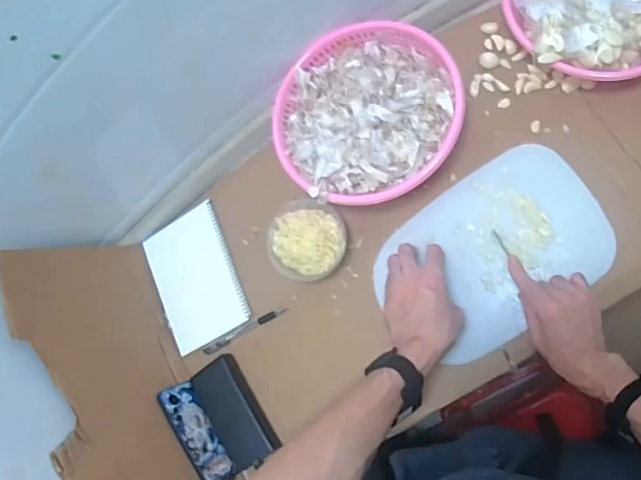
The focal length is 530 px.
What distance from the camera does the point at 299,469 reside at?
40.1 centimetres

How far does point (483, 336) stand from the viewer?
2.107ft

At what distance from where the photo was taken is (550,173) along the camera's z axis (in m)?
0.620

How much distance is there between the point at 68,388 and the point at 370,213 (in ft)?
1.535

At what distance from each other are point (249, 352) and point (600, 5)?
0.695 meters

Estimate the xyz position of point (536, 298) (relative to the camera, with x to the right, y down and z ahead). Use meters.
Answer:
(0.245, 0.062, 0.561)

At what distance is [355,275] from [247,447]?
0.952ft

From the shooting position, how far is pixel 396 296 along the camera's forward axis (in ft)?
1.991

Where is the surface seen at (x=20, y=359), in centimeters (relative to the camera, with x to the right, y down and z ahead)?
(-39.4, 12.7, 58.8)

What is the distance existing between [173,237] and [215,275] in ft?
0.349

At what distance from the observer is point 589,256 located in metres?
0.611

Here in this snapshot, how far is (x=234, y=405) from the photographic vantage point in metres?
0.732

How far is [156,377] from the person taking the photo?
0.733m

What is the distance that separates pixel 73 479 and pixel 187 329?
29.9 centimetres

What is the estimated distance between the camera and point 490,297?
64.9 centimetres

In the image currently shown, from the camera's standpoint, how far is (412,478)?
489 millimetres

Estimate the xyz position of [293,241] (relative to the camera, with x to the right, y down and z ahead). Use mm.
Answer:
(-36, 2, 686)
